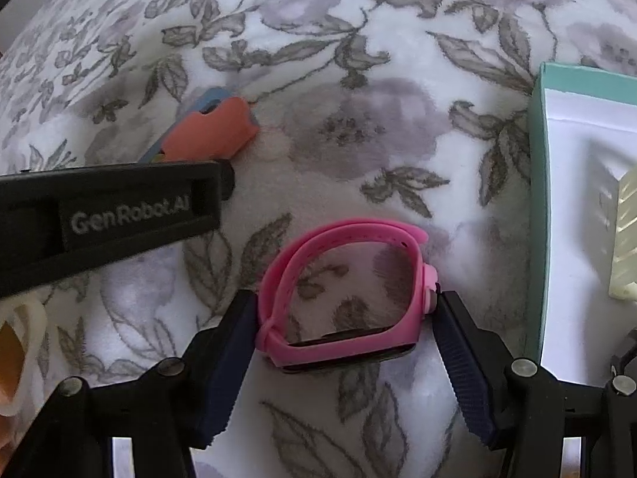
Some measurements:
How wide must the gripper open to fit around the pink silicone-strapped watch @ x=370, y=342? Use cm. 6.1
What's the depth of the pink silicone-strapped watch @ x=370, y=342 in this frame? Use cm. 10.6
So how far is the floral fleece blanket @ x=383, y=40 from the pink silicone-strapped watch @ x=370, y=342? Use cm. 15.5
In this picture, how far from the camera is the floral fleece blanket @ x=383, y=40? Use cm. 18.6
